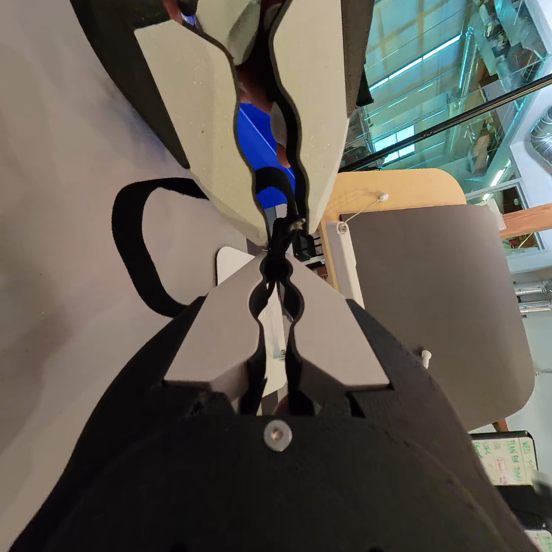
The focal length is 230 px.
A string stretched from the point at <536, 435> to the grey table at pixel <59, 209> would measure 504.1 cm.
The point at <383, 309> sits 27.3 cm from the camera.
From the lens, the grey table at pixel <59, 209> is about 19.0 cm away.
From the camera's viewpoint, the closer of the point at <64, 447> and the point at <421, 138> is the point at <64, 447>.
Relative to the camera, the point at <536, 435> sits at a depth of 302.3 cm.
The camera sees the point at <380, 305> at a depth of 27.3 cm.
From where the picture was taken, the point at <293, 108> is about 9.1 cm away.
